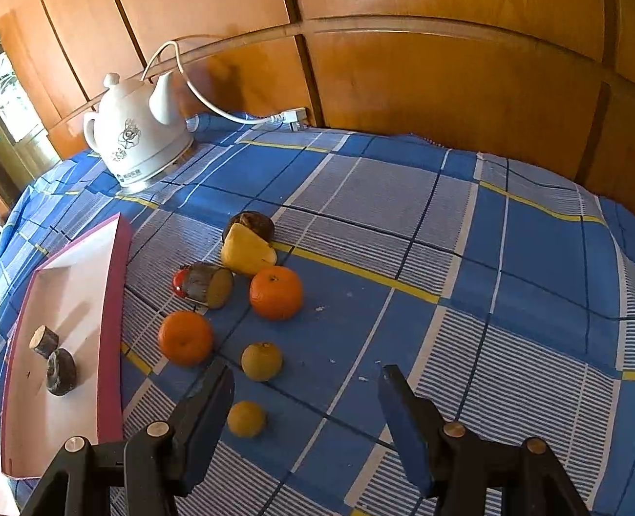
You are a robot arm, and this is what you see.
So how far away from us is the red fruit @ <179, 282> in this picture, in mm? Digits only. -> 231
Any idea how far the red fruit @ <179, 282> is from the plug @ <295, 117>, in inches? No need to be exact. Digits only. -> 12
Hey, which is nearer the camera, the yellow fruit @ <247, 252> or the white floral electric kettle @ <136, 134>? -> yellow fruit
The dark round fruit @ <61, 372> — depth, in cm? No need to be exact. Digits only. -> 18
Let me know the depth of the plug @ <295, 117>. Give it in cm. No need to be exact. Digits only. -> 41
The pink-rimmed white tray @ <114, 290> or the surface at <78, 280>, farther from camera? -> surface at <78, 280>
